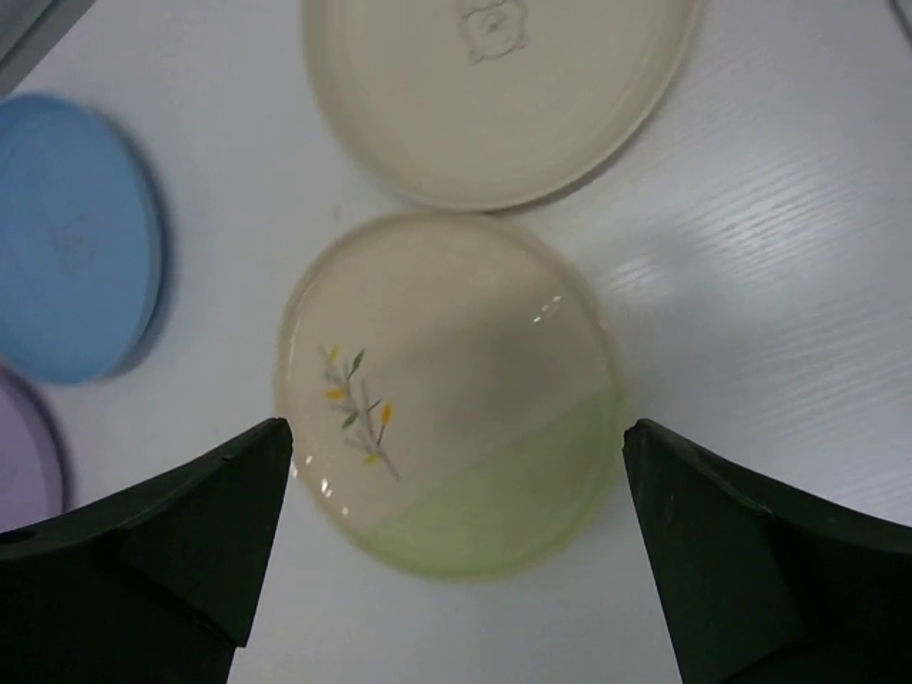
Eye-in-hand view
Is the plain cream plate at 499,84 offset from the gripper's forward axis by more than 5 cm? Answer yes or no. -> No.
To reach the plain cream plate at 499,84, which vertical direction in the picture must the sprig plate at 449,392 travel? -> up
